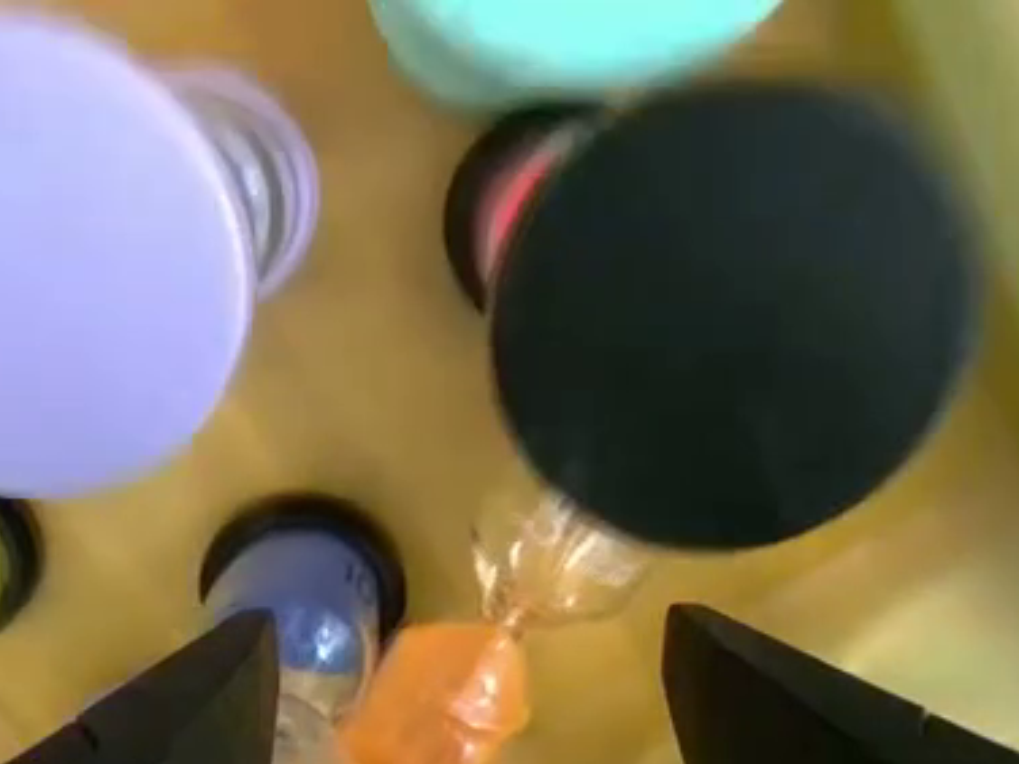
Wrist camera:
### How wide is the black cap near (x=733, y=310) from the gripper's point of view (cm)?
4.3 cm

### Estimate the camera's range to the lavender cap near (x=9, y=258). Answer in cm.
7.5 cm

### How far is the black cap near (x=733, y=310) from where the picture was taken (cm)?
7.9 cm

